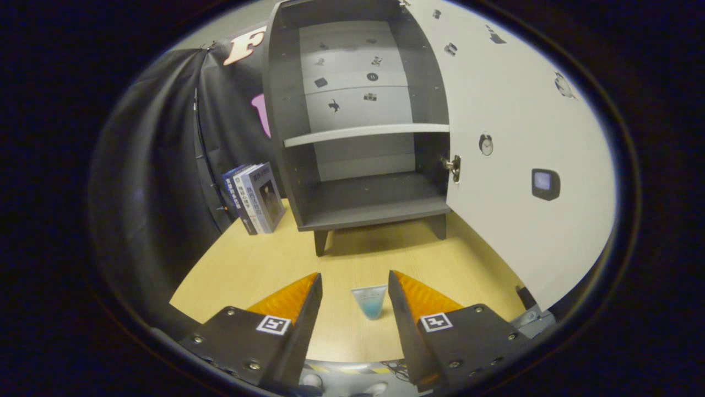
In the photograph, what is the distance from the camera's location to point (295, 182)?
1.179 ft

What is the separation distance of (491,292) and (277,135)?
0.551 m

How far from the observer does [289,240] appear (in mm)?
537

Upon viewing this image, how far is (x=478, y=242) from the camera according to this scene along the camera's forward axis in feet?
1.304

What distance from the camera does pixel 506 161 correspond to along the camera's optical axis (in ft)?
0.571

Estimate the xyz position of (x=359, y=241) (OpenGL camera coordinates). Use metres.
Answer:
(0.008, -0.113, -0.494)

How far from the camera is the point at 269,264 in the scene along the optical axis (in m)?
0.439

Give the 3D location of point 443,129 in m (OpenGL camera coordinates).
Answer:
(0.170, 0.172, -0.297)

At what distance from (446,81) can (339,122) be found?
1.211 feet

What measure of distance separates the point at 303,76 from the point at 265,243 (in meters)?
0.654

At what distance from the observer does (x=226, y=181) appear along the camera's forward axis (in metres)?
0.475

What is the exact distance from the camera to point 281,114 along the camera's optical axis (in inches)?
11.58

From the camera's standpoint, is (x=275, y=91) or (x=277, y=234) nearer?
(x=275, y=91)

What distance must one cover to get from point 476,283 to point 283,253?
0.511 m

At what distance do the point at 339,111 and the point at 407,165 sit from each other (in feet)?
1.013

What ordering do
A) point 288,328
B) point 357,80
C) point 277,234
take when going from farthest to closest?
point 277,234 → point 357,80 → point 288,328

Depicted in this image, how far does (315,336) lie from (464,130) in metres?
0.504

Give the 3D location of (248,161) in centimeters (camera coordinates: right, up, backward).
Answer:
(-50.0, 23.1, -70.2)

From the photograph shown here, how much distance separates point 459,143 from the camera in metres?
0.279

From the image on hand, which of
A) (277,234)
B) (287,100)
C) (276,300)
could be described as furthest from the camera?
(277,234)

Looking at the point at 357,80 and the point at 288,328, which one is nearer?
the point at 288,328

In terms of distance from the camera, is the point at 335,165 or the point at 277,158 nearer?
the point at 277,158

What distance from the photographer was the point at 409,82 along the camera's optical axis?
440 mm
